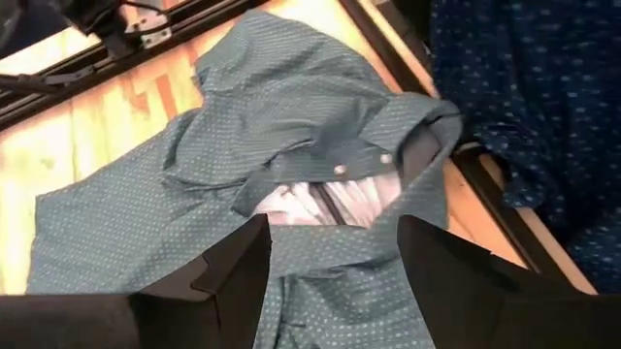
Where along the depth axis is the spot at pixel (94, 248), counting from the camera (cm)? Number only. 43.8
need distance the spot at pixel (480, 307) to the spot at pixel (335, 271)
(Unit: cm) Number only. 28.7
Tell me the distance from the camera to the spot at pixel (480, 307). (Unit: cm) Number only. 6.4
